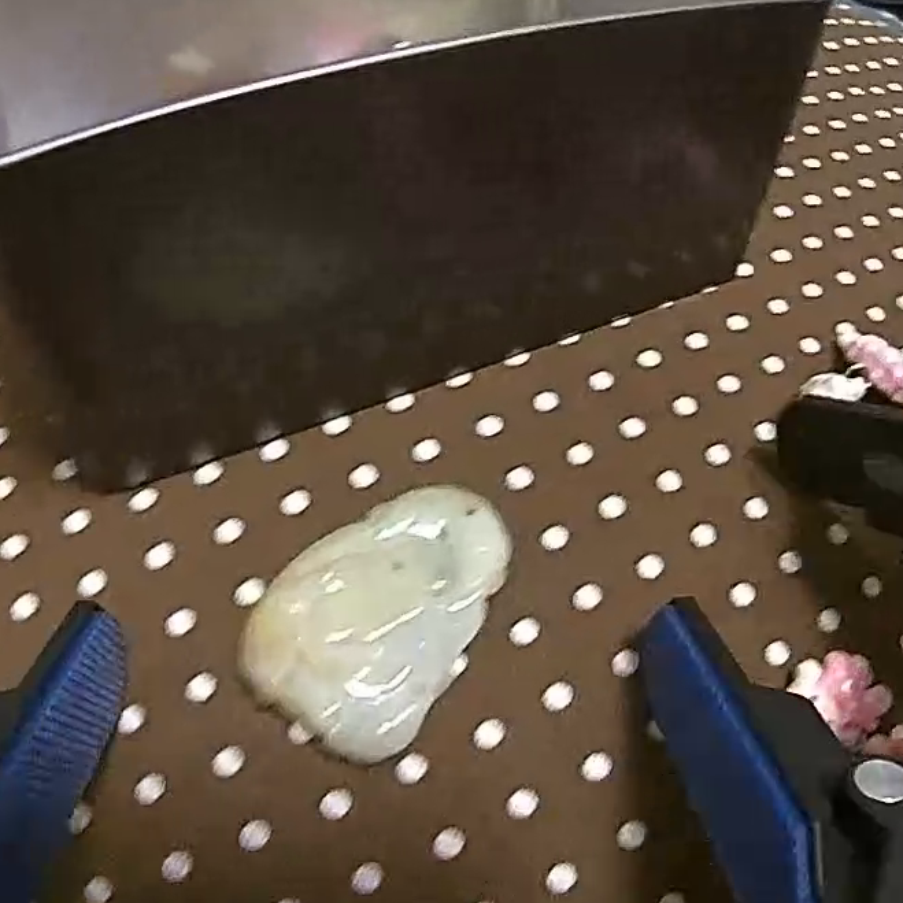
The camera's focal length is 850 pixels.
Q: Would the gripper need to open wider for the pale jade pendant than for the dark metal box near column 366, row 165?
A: no
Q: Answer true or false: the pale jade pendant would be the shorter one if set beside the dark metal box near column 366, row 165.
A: true
